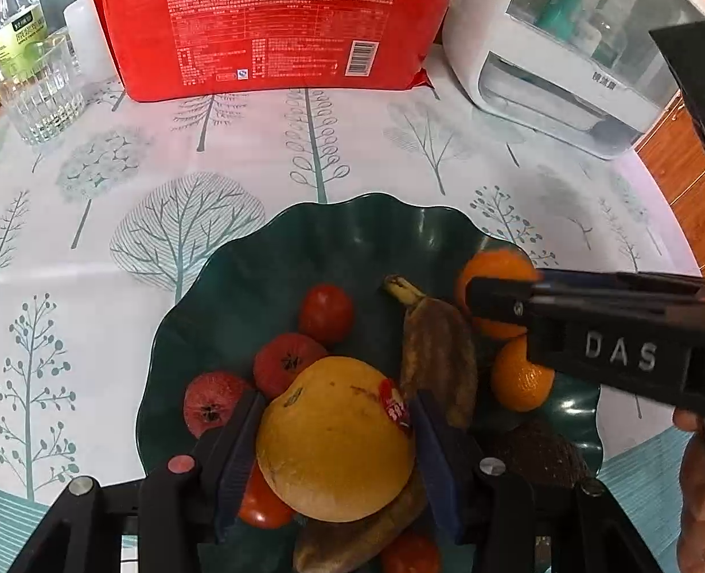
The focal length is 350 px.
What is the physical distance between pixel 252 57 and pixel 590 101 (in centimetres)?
31.7

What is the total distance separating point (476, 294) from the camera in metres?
0.150

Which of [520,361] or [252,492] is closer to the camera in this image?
[252,492]

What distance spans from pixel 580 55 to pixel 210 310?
14.22 inches

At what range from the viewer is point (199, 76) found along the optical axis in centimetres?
24.0

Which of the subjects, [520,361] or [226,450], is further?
[520,361]

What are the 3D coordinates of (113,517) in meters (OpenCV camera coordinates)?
(-0.056, 0.054, 0.055)

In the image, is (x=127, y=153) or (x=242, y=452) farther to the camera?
(x=127, y=153)

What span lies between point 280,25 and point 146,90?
13.1 cm

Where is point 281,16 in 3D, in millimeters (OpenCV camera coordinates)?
(-49, -204, 205)

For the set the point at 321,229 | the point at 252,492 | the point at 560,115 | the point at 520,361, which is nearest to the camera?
the point at 252,492

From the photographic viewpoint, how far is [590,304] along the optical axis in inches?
2.84

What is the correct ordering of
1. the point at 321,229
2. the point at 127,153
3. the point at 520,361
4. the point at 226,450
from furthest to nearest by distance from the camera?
the point at 127,153 → the point at 321,229 → the point at 520,361 → the point at 226,450

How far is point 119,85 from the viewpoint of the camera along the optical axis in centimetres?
26.3

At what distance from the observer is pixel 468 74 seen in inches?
11.30

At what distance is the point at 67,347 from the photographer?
0.494ft

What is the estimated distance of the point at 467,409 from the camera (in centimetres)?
13.4

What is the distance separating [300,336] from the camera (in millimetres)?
150

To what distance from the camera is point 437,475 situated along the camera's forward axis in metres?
0.081

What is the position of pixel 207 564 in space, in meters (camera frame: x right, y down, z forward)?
(-0.059, 0.115, 0.104)

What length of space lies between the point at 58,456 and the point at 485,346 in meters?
0.243

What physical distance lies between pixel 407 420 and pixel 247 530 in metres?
0.092

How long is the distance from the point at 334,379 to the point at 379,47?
0.278m
